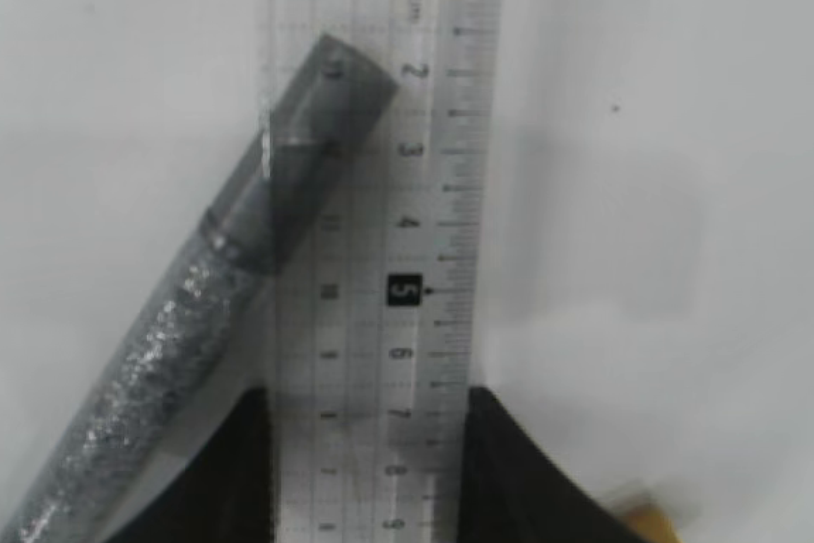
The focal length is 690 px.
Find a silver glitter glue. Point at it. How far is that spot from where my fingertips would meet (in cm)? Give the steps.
Where the fingertips would meet: pixel (362, 408), depth ≈ 12.1 cm
Silver glitter glue: pixel (183, 331), depth ≈ 10.1 cm
Forward = object depth - fingertip depth = 10.1 - 12.1 = -2.0 cm
Right of the fingertips ≈ -2.6 cm
Down from the fingertips ≈ -1.5 cm
Total distance = sqrt(forward^2 + right^2 + down^2) = sqrt((-2.0)^2 + (-2.6)^2 + (-1.5)^2) = 3.6 cm
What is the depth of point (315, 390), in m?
0.103
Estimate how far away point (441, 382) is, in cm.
10.5
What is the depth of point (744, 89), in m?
0.101
